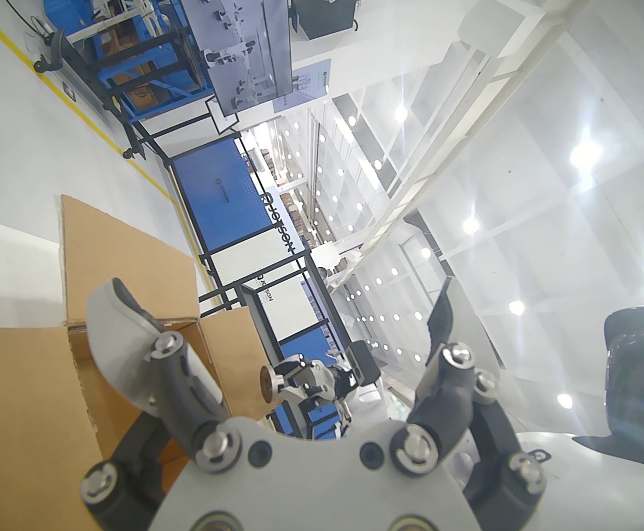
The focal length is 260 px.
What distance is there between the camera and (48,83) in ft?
4.852

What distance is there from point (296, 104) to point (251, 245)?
208.9 cm

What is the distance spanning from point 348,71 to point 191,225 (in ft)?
9.715

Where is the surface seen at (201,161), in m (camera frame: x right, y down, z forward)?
(-1.603, -1.385, 3.429)

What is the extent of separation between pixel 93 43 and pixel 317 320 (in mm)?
3568

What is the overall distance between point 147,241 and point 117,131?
284.0 centimetres

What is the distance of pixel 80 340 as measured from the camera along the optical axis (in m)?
0.283

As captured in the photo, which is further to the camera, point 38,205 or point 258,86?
point 258,86

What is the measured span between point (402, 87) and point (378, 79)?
81.2 centimetres

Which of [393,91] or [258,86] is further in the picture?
[393,91]

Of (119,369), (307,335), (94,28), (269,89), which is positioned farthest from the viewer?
(307,335)

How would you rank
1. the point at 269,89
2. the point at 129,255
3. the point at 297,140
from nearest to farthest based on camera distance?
the point at 129,255, the point at 269,89, the point at 297,140

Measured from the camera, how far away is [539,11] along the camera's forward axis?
303.1 centimetres

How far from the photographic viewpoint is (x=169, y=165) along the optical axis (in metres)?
3.389

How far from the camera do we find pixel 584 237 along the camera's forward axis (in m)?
3.663

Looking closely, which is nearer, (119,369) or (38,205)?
(119,369)

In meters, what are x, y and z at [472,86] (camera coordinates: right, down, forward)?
(2.320, -2.756, 3.938)

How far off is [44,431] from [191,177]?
12.455ft

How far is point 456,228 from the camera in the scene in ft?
17.336

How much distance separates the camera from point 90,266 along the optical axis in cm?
23.9

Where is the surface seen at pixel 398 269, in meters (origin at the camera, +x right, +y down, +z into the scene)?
(2.011, 0.110, 6.885)

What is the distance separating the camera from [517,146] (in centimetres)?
407.0

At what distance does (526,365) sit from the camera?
4757mm
